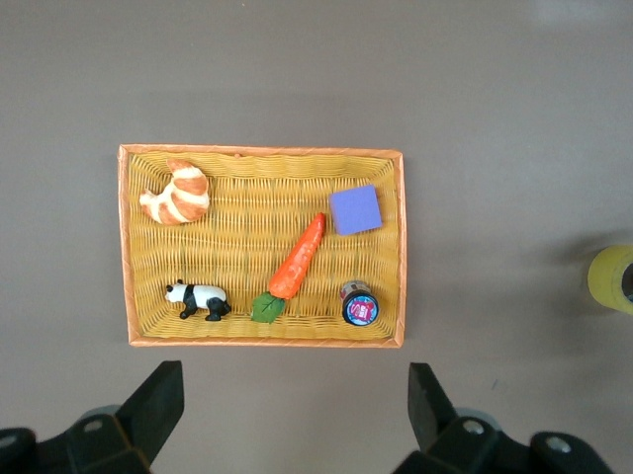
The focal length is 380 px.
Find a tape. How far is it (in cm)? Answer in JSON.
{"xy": [609, 278], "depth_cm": 58.5}
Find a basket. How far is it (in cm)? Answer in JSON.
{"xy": [267, 192], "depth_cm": 59.0}
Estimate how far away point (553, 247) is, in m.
0.62
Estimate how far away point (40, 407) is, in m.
0.61
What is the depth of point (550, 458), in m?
0.09
